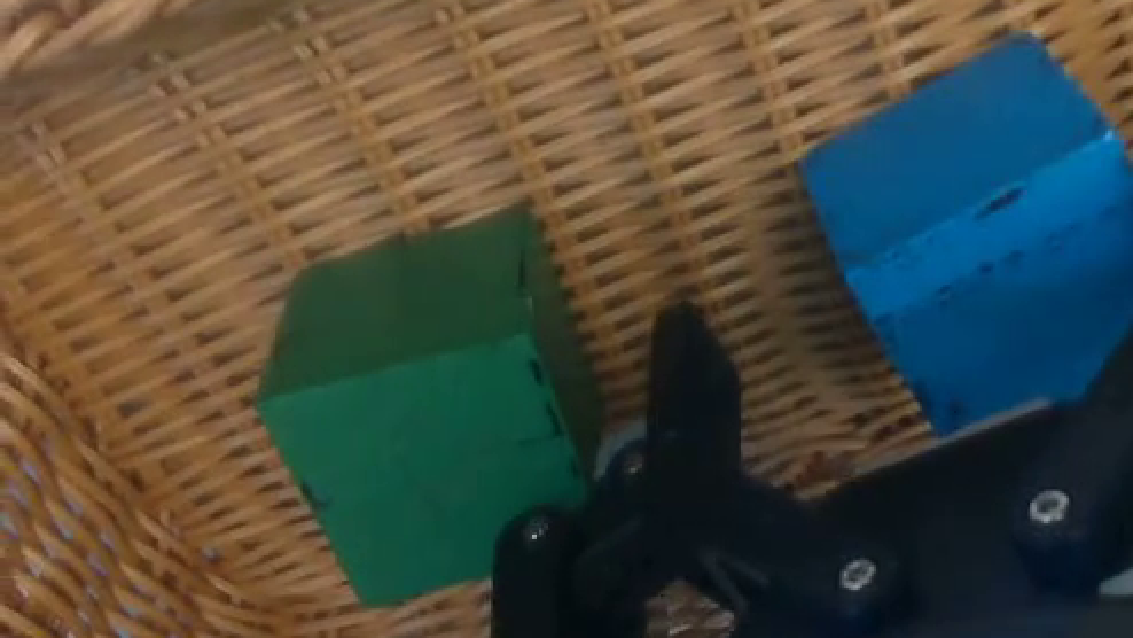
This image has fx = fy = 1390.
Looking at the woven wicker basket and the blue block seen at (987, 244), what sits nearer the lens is the blue block.
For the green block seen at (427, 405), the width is 0.064m.
